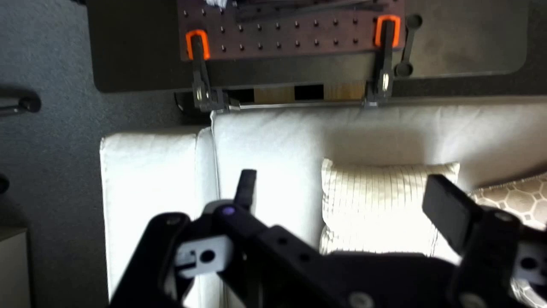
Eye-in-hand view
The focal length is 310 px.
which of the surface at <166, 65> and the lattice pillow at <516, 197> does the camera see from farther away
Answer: the lattice pillow at <516, 197>
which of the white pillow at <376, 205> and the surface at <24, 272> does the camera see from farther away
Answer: the surface at <24, 272>
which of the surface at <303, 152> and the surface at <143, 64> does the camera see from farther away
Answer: the surface at <303, 152>
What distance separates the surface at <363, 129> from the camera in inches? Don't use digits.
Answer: thirty inches
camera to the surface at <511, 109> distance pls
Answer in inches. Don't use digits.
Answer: twenty-eight inches
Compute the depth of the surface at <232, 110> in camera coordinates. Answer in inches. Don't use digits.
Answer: thirty-two inches
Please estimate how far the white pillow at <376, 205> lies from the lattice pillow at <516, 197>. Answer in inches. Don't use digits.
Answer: eleven inches
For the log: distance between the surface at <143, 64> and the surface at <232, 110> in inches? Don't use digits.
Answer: thirteen inches
